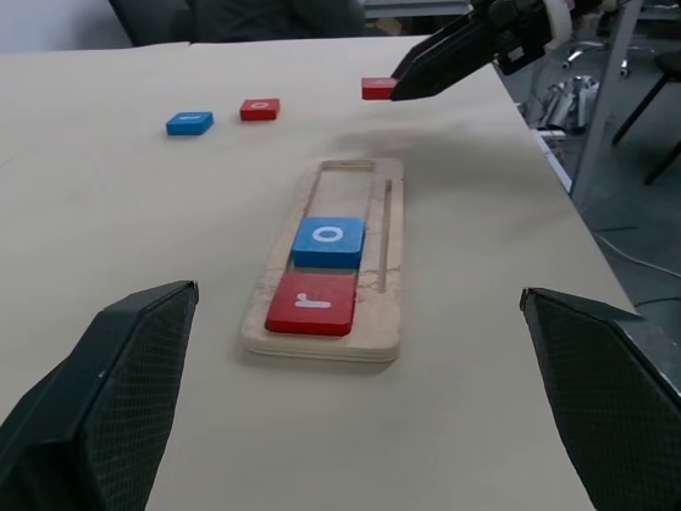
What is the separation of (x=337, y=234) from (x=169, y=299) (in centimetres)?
13.4

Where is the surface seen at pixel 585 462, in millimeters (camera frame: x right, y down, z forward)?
(40, 34, 79)

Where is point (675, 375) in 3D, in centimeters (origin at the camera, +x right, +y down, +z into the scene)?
(4.5, 1.6, 6.5)

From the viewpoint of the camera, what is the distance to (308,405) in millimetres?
152

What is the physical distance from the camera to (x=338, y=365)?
16.8 centimetres

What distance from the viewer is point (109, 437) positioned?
61mm

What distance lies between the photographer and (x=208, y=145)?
347 mm

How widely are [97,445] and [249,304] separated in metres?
0.138

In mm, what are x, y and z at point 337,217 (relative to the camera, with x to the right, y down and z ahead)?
(-2, -18, 229)

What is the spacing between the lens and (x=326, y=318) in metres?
0.171

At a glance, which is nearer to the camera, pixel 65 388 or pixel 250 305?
pixel 65 388

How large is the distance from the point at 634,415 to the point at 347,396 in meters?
0.099

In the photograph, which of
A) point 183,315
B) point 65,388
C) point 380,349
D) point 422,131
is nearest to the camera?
point 65,388

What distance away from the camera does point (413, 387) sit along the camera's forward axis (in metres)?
0.158

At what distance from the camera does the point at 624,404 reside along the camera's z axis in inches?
2.74

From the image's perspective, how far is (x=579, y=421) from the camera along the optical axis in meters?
0.081

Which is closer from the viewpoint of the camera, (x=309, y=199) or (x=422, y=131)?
(x=309, y=199)

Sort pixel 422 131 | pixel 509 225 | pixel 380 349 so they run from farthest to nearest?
pixel 422 131
pixel 509 225
pixel 380 349

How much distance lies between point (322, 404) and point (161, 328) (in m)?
0.084

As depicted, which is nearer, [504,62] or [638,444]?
[638,444]

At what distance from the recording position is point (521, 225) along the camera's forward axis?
0.802 feet

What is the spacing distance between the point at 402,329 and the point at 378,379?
27 mm

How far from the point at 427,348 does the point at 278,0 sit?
1.019 m
